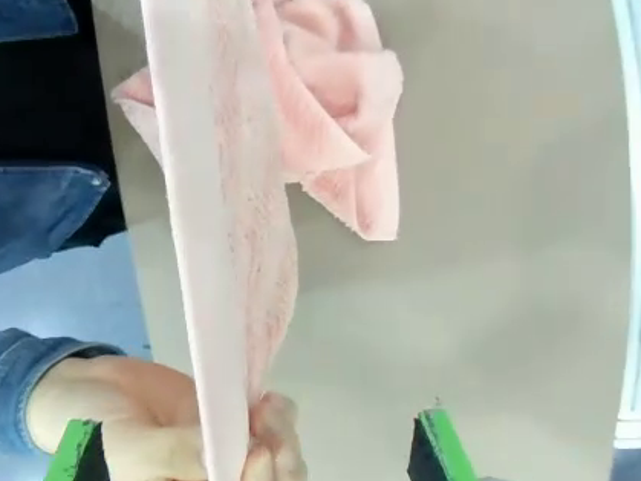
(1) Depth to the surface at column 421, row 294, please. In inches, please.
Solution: 23.5 inches
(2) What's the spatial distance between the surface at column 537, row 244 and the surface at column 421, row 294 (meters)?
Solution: 0.137 meters
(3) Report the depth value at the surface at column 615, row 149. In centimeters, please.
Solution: 50.2 centimeters
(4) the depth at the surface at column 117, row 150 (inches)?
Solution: 26.2 inches
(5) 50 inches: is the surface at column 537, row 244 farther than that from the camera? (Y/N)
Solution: N
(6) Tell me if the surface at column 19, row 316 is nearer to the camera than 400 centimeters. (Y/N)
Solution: Y
